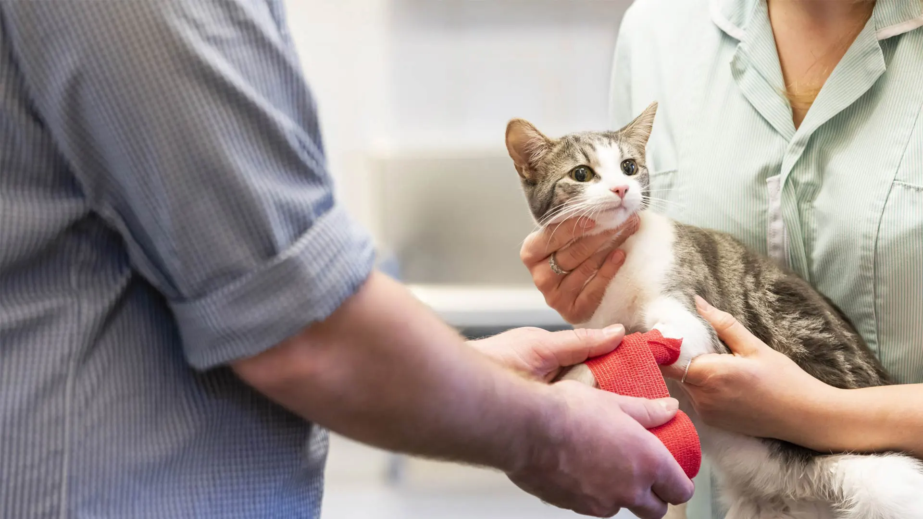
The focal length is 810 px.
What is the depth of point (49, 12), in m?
0.55
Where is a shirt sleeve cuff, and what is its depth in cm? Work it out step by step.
Location: (278, 294)
Edge pixels: (185, 353), (368, 238)
Size in pixels = √((368 − 185)² + (353 − 238)²) = 216 px
Physical size ≈ 15.5 cm
Depth = focal length × physical size / size in pixels = 810 × 15.5 / 216 = 58.1 cm
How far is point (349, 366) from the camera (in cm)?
62.1
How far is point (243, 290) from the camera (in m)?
0.57
